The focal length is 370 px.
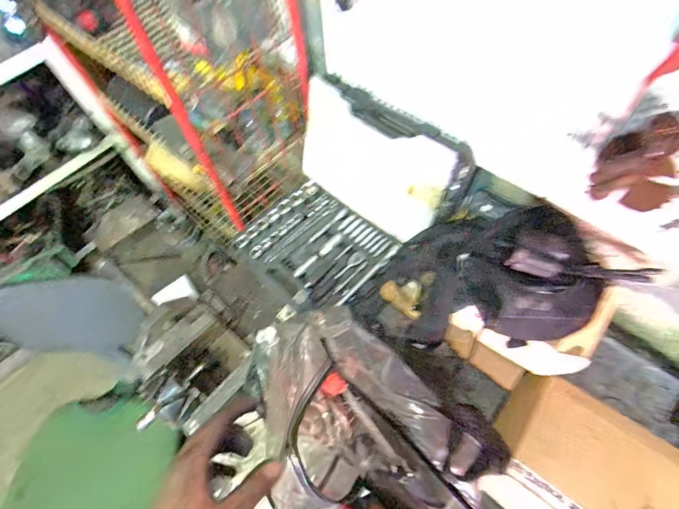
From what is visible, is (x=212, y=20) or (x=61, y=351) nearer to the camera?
(x=212, y=20)

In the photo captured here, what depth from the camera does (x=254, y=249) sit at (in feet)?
2.92

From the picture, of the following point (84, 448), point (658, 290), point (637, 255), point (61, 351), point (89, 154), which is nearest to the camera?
point (637, 255)

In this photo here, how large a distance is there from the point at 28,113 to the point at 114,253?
1.859 feet

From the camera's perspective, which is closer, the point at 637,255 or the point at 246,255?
the point at 637,255

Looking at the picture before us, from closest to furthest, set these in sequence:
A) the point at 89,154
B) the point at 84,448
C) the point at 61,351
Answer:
1. the point at 84,448
2. the point at 89,154
3. the point at 61,351

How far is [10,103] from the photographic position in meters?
1.17

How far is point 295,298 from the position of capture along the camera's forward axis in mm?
846

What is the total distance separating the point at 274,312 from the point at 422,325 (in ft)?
1.11

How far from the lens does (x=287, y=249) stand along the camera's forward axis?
2.926 ft

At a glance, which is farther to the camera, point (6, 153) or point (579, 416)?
point (6, 153)

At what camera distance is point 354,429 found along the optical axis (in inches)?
26.22

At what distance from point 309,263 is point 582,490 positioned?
637 millimetres

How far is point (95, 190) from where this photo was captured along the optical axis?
1.47 meters

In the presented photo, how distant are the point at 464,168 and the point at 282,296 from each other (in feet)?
1.56

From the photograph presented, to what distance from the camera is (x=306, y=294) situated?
2.729ft

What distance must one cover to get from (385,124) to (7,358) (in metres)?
1.66

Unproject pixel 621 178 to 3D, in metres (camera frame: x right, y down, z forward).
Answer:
(0.366, -0.098, 0.484)

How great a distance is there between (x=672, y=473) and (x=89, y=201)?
184.9 centimetres

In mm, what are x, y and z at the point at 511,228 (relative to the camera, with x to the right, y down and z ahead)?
(300, -45, 652)

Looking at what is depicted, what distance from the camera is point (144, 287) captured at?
1.60 meters

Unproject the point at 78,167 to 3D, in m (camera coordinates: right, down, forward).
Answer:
(-0.939, -0.314, 1.345)

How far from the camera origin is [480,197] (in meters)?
0.72
